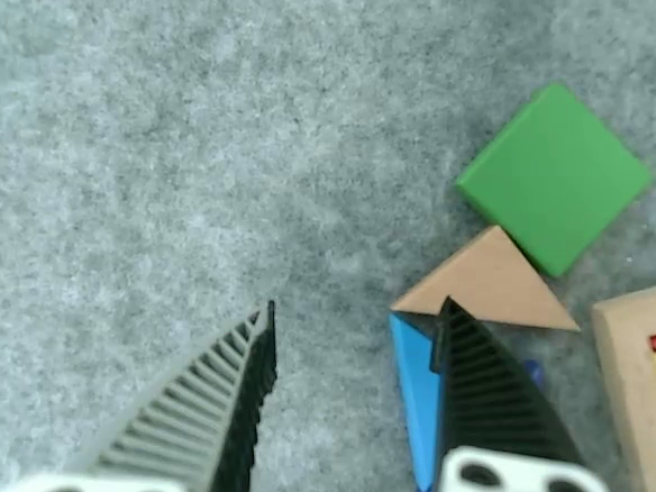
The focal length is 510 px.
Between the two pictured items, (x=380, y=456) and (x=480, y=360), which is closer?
(x=480, y=360)

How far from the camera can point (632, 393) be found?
0.131 meters

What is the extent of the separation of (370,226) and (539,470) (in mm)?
76

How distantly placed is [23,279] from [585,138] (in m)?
0.151

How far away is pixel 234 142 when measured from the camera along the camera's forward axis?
13.5 centimetres

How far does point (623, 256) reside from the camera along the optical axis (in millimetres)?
138

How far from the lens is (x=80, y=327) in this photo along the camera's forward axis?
139 mm

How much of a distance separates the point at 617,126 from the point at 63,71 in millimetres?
146

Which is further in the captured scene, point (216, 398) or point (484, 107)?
point (484, 107)

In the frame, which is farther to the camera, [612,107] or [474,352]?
[612,107]

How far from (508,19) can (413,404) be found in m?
0.104

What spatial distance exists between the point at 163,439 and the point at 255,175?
0.073 meters

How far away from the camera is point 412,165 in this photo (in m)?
0.136

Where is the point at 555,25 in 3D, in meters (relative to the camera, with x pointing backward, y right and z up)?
(-0.134, 0.060, 0.058)

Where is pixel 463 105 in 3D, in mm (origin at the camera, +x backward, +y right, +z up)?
(-135, 36, 37)

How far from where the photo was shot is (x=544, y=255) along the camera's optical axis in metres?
0.128

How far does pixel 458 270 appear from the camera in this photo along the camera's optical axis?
12.8 centimetres

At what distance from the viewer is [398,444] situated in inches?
5.56

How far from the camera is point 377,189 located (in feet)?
0.447

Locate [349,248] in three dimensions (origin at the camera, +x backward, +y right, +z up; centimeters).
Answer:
(-13.7, 0.6, -0.1)

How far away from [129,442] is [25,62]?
10.5 centimetres
